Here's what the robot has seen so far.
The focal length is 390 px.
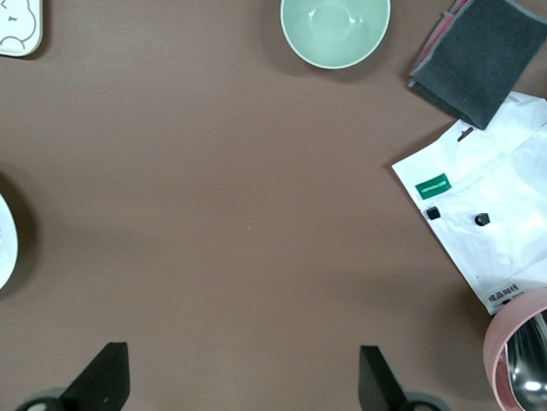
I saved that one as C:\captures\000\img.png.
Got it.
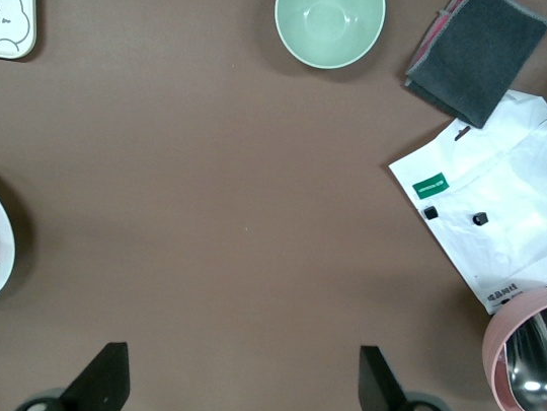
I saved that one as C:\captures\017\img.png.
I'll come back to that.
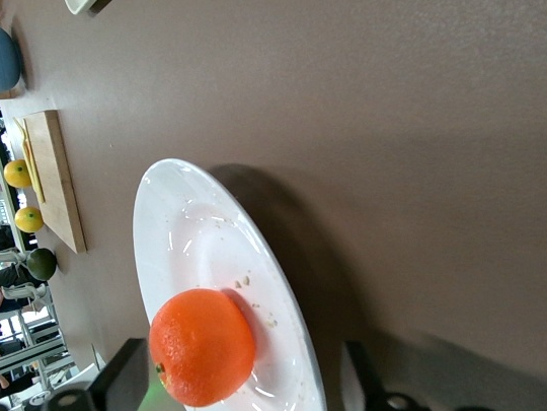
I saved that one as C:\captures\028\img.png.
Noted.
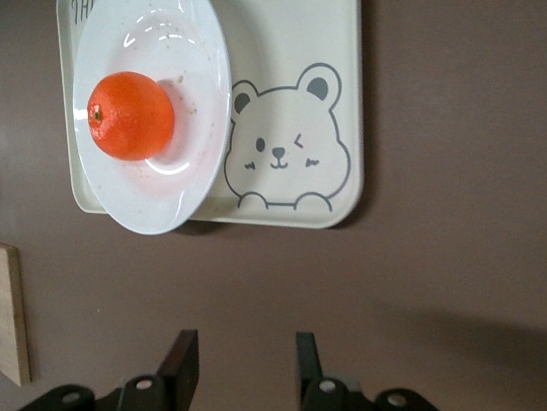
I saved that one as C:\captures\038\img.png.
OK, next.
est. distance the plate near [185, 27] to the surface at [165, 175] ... 134 mm
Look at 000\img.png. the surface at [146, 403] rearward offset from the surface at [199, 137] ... 93 mm
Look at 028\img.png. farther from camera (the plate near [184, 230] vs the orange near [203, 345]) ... The plate
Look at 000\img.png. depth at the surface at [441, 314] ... 566 mm
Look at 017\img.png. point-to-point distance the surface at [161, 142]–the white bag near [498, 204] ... 458 mm
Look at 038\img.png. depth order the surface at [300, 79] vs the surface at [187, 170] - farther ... The surface at [187, 170]
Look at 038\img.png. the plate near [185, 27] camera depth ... 329 mm
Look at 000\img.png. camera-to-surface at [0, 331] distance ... 599 mm
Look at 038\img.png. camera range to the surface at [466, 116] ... 219 mm
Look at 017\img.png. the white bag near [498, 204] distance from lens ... 520 mm
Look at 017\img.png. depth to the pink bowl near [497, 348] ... 478 mm
